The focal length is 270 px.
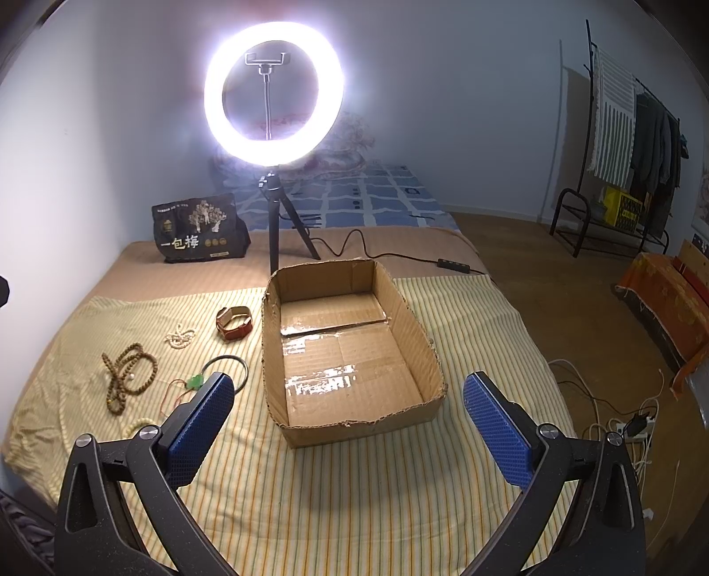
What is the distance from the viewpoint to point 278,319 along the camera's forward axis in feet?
1.230

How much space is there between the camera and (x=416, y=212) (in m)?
0.811

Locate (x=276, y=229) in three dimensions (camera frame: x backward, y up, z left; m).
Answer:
(-0.464, 0.116, 0.129)

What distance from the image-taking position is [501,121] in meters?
1.275

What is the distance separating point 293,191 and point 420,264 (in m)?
0.679

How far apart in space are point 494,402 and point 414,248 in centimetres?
52.7

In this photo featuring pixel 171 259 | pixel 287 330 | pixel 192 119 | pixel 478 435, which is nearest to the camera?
pixel 478 435

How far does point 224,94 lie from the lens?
0.336 metres

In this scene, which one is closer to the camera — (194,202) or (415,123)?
(194,202)

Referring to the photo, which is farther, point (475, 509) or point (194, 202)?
point (194, 202)

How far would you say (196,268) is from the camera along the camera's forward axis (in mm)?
533

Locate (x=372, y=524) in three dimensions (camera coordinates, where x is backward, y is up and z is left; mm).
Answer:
(-179, -206, -20)

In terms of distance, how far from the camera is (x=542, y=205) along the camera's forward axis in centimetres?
158.6

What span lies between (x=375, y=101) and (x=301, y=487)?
1685 millimetres

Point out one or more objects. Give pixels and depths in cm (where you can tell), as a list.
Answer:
- box (275, 355): 30.5 cm
- bangle (242, 368)

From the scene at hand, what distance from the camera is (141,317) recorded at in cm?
39.8

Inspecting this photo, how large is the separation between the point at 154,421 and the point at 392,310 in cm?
35.1

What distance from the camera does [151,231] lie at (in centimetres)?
73.0
